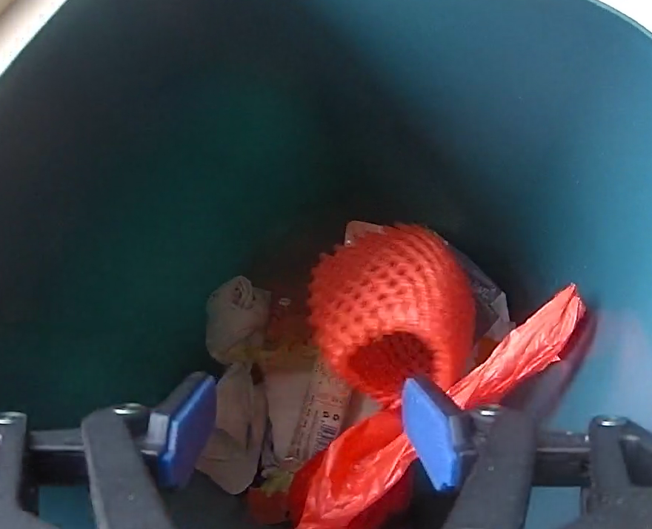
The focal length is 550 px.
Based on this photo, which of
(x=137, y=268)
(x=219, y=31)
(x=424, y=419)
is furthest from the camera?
(x=137, y=268)

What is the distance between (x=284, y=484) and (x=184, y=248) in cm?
15.6

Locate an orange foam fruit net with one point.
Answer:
[391,302]

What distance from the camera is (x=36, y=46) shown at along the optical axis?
17.6cm

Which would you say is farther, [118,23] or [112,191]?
[112,191]

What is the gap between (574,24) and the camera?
0.451 feet

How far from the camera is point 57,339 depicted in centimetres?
24.7

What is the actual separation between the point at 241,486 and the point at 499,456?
0.286 m

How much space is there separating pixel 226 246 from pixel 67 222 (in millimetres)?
127

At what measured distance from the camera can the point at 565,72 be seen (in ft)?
0.522

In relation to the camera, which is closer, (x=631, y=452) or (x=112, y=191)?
(x=631, y=452)

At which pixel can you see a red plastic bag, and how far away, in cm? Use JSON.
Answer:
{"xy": [354, 479], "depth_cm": 22.6}

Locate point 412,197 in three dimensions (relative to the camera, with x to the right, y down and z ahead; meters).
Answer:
(0.049, -0.038, 0.312)

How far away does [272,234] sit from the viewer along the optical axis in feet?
1.191

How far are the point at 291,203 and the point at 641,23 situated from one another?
406 mm

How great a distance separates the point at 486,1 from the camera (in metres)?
0.154

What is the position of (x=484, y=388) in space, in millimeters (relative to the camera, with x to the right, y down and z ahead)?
(60, 47, 201)

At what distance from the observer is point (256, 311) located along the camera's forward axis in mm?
364

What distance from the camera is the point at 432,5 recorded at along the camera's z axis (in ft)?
0.561
